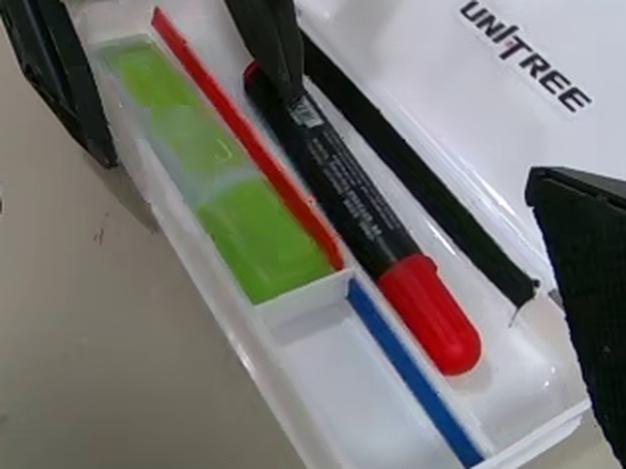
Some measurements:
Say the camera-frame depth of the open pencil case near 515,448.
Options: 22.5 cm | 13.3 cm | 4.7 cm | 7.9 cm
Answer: 22.5 cm
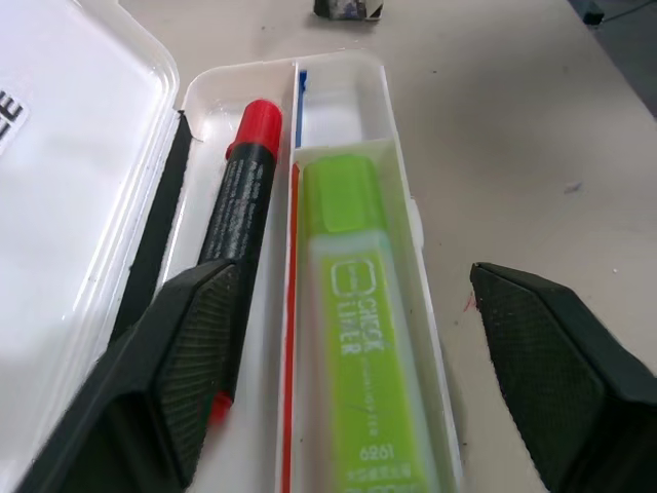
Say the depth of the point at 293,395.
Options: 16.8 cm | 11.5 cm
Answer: 11.5 cm
